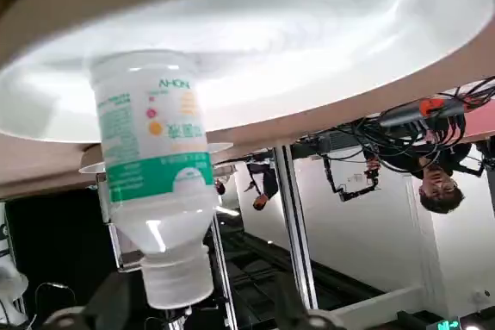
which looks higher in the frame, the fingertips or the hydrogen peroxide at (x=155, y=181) the hydrogen peroxide at (x=155, y=181)
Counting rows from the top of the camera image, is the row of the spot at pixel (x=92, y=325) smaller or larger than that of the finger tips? larger
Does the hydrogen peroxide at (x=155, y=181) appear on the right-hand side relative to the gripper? no
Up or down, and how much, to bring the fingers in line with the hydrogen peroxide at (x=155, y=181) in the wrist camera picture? up: 5.2 cm
